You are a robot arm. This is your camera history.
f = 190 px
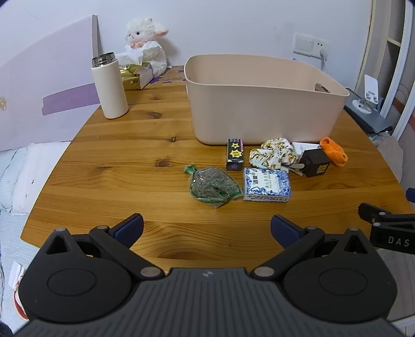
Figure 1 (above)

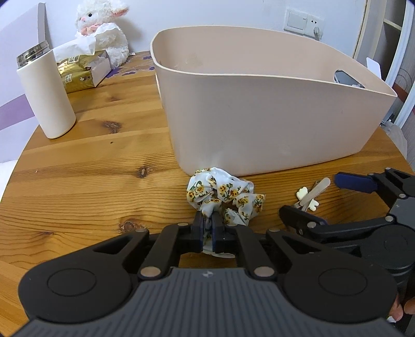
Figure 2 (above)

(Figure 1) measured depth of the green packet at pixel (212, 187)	9.4 inches
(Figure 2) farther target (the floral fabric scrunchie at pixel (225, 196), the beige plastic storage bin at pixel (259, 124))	The floral fabric scrunchie
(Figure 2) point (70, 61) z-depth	12.5 inches
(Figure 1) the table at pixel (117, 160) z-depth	12.4 inches
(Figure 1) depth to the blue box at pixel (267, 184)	9.7 inches
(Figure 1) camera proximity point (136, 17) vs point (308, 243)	Point (308, 243)
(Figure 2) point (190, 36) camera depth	9.1 inches
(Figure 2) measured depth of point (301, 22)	18.5 inches
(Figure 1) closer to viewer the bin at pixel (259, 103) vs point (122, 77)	The bin at pixel (259, 103)
